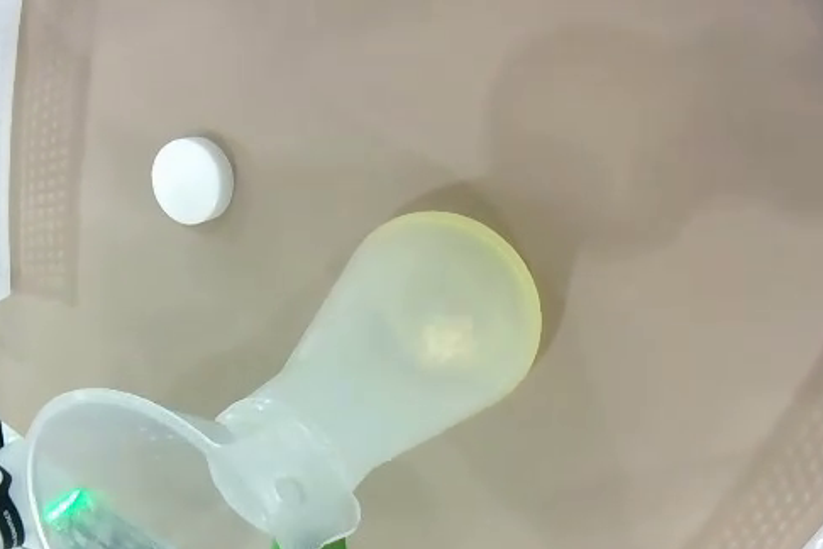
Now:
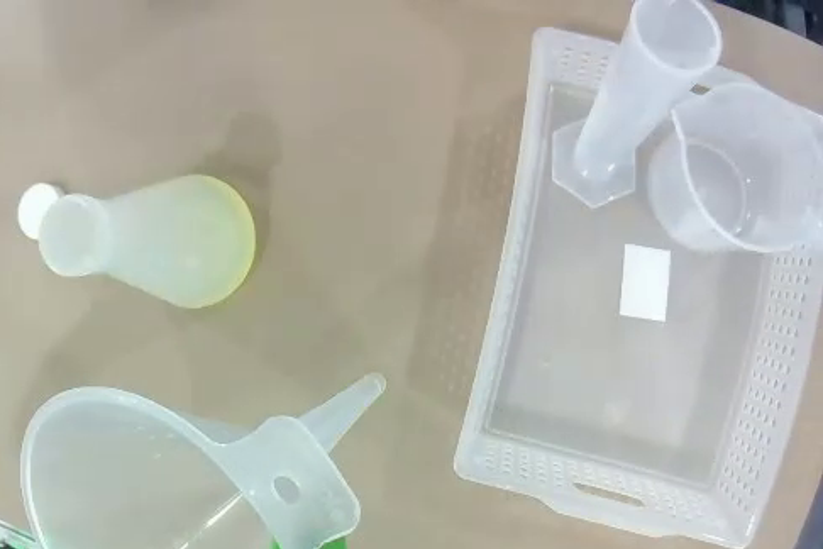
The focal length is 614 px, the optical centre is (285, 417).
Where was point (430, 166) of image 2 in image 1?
[813, 322]
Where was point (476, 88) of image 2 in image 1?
out of view
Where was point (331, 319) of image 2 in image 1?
[607, 468]
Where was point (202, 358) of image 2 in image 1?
[414, 451]
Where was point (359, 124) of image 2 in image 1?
[740, 214]
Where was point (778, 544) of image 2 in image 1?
out of view
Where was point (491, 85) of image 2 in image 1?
out of view
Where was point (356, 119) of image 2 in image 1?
[738, 204]
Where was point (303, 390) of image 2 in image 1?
[541, 532]
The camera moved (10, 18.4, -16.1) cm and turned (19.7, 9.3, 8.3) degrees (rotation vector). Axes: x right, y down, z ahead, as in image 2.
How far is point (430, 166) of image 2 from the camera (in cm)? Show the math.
Match in image 1: (813, 322)
Lens distortion: too large to triangulate
Estimated depth ≈ 41.1 cm
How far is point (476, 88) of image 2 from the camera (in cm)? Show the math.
Match in image 1: out of view, so can't triangulate
Estimated depth ≈ 38.7 cm
